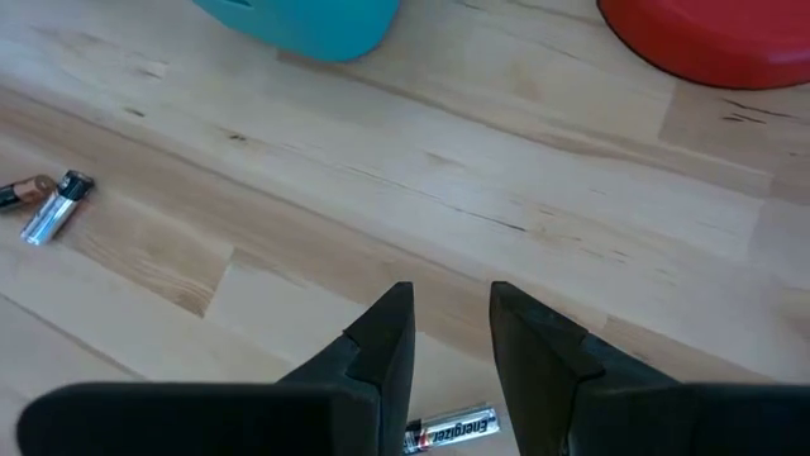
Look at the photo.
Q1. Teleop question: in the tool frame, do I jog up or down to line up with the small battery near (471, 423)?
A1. down

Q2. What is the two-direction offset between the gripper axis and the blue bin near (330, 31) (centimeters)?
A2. left by 4.8 cm; up by 7.7 cm

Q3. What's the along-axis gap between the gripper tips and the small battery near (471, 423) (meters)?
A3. 0.047 m

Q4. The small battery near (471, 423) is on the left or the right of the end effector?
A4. right

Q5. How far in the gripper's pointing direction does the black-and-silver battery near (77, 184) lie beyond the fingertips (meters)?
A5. 0.146 m

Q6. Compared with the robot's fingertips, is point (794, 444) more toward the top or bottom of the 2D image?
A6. bottom

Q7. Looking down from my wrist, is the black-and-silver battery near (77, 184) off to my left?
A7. yes

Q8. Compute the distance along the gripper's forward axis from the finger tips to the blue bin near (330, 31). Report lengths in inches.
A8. 4.8 in

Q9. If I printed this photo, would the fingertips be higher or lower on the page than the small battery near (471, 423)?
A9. higher

